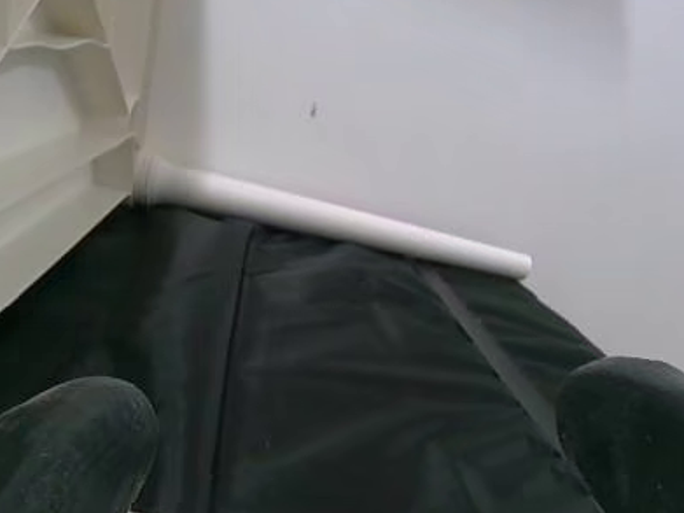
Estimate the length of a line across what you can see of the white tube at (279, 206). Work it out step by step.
True size ≈ 35.2 cm
Endpoints: (138, 178), (529, 257)
Size in pixels = √((529 - 138)² + (257 - 178)²) = 399 px
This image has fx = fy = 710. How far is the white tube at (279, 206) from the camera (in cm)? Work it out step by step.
Depth = focal length · true size / size in pixels = 710 · 35.2 / 399 = 62.6 cm
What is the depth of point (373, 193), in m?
0.66
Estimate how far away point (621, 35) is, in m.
0.62
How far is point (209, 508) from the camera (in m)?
0.25
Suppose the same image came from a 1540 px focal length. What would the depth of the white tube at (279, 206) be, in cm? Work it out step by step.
Depth = focal length · true size / size in pixels = 1540 · 35.2 / 399 = 135.9 cm
